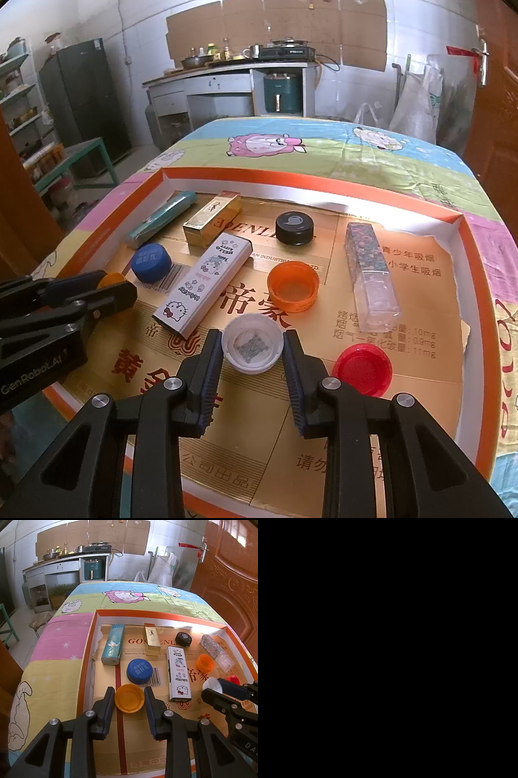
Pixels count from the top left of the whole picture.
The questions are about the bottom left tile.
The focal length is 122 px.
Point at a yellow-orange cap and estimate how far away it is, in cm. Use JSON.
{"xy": [130, 698], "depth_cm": 12.0}
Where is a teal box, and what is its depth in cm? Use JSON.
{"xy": [113, 644], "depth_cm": 16.3}
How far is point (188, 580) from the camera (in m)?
1.095
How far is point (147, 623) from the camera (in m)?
0.198
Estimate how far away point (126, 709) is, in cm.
11.6
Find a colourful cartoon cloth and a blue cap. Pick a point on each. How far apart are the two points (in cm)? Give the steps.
Colourful cartoon cloth: pixel (131, 595), depth ≈ 32.3 cm
Blue cap: pixel (139, 670), depth ≈ 13.5 cm
Offset in the image plane ≈ 19.7 cm
Depth offset = 32.3 - 13.5 = 18.8 cm
Straight-line distance = sqrt(offset in the image plane^2 + depth offset^2) = sqrt(19.7^2 + 18.8^2) = 27.2 cm
